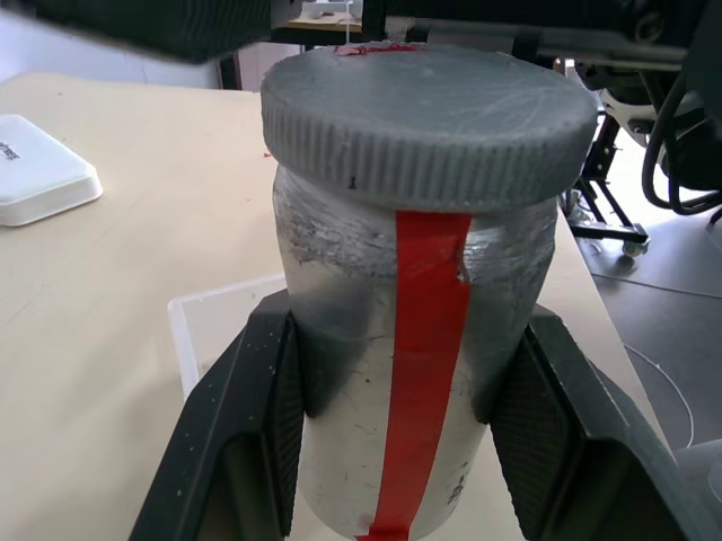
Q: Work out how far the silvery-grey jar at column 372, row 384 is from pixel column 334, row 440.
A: 0.020 m.
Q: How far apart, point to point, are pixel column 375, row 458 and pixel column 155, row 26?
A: 0.095 m.
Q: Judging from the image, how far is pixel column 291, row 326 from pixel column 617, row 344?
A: 0.262 m.
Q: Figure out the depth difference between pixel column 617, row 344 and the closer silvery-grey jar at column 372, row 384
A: 0.202 m.
